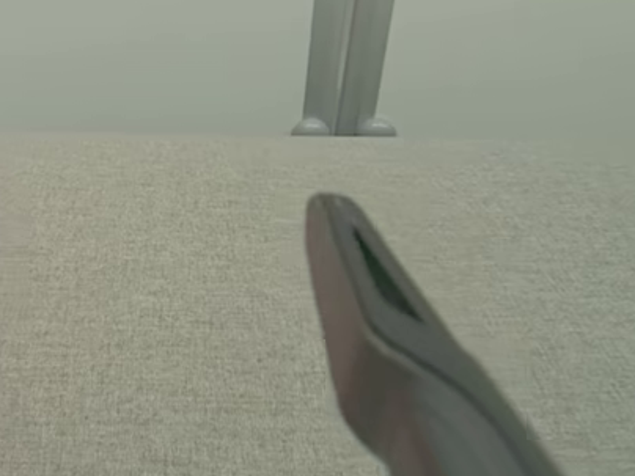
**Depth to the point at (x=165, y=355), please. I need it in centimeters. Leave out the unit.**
29.2

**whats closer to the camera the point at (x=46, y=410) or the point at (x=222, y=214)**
point at (x=46, y=410)

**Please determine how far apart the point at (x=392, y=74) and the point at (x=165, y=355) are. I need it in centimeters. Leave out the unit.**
56.6

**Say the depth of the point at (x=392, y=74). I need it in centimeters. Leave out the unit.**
80.2

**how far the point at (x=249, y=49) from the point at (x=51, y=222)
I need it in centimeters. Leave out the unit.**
43.8

